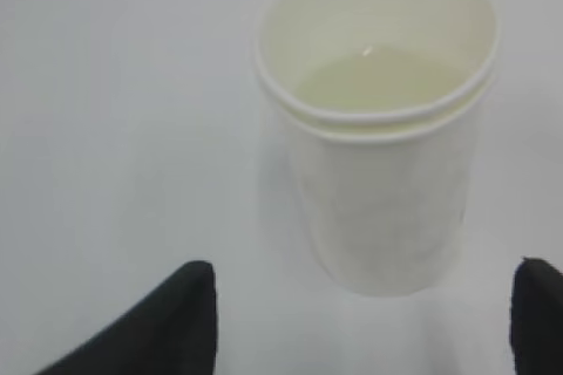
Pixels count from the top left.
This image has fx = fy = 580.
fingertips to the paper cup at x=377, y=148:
40 mm
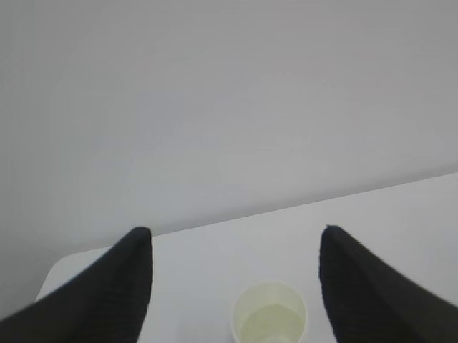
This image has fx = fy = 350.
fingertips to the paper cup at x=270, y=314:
250 mm
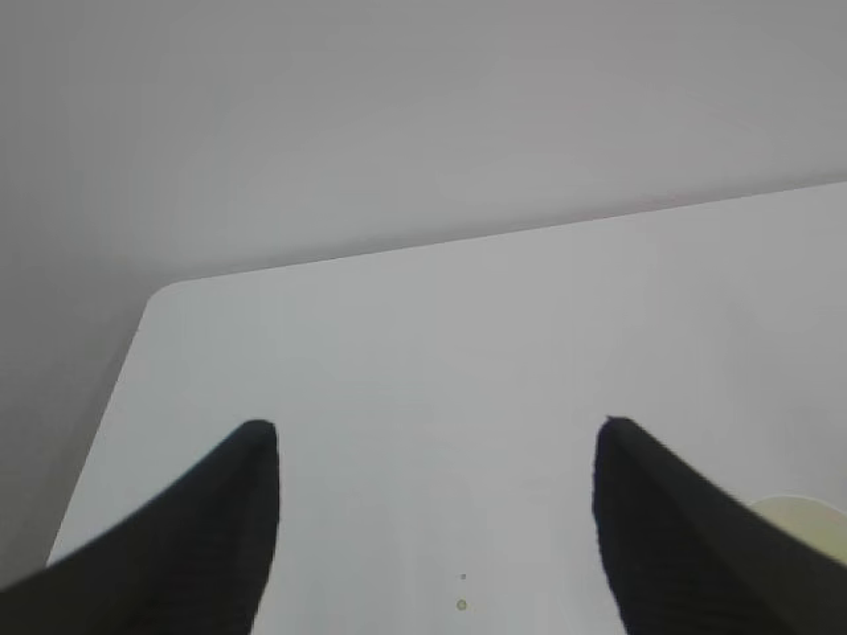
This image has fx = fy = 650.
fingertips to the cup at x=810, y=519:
302 mm
